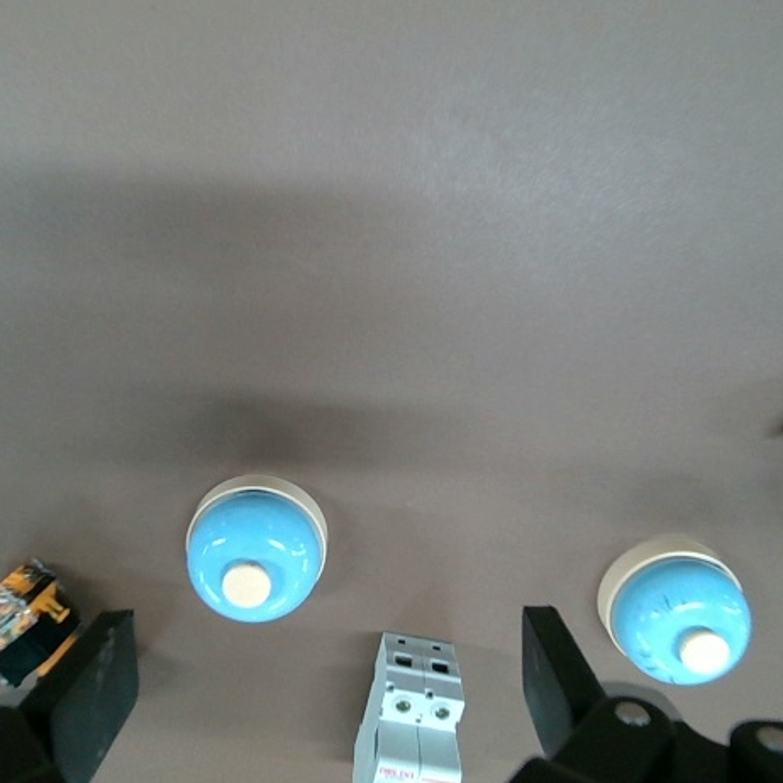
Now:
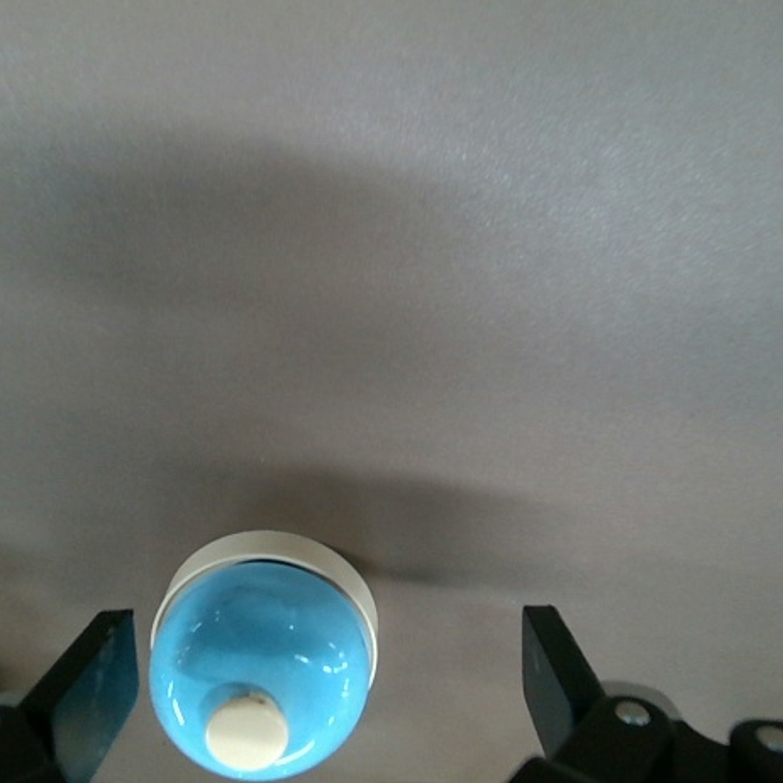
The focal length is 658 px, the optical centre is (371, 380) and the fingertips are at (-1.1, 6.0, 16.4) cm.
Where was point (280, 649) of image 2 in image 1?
[263, 541]
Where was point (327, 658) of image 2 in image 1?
[293, 547]
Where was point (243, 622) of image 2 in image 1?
[239, 526]
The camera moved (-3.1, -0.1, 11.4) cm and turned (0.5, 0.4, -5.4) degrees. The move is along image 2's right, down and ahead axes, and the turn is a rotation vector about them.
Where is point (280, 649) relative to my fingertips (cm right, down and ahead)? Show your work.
In image 1: (263, 541)
Lens distortion: small
Without the rotation = (263, 541) rotated by (-0.5, -0.4, 5.4) degrees = (243, 536)
Shift in y = 536 − 649 = -113 px
Pixels from centre = 536 − 380 = 156 px
Depth = (focal length × move down − pixels from centre × move ahead) / shift = (658 × (-0.1) − 156 × 11.4) / (-113) = (-65.8 − 1778.4) / (-113) = -1844.2 / (-113) = 16.3 cm
Right of the camera = (x − centre x) × depth / focal length = (280 − 371) × 16.3 / 658 = -2.3 cm
Down from the camera = (y − centre y) × depth / focal length = (649 − 380) × 16.3 / 658 = 6.7 cm
Offset = (right, down, depth) − fingertips = (-2.3, 6.7, 16.3) − (-1.1, 6.0, 16.4) = (-1.2, 0.7, -0.1) cm
Between the fingers? yes
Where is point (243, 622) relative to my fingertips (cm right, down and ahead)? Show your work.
In image 1: (239, 526)
Lens distortion: small
Without the rotation = (239, 526) rotated by (-0.5, -0.4, 5.4) degrees = (220, 519)
Shift in y = 519 − 622 = -103 px
Pixels from centre = 519 − 380 = 139 px
Depth = (focal length × move down − pixels from centre × move ahead) / shift = (658 × (-0.1) − 139 × 11.4) / (-103) = (-65.8 − 1584.6) / (-103) = -1650.4 / (-103) = 16.0 cm
Right of the camera = (x − centre x) × depth / focal length = (243 − 371) × 16.0 / 658 = -3.1 cm
Down from the camera = (y − centre y) × depth / focal length = (622 − 380) × 16.0 / 658 = 5.9 cm
Offset = (right, down, depth) − fingertips = (-3.1, 5.9, 16.0) − (-1.1, 6.0, 16.4) = (-2.0, -0.1, -0.4) cm
Between the fingers? maybe
